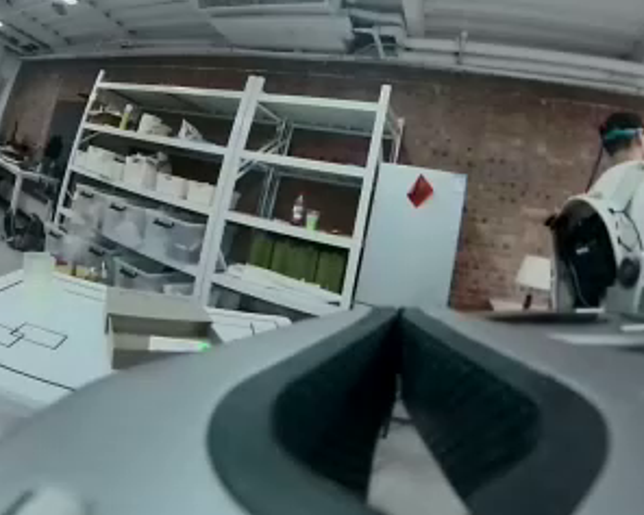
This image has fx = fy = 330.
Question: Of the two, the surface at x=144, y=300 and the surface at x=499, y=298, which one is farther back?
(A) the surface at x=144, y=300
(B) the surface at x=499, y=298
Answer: B

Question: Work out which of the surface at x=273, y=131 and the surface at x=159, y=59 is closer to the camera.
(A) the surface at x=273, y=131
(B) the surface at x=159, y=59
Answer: A

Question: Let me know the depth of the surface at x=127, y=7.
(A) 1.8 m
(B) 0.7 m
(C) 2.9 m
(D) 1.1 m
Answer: C

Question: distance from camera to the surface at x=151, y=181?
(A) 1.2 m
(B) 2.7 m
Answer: B

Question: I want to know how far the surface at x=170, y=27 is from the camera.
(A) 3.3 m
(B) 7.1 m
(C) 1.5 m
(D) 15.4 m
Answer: A

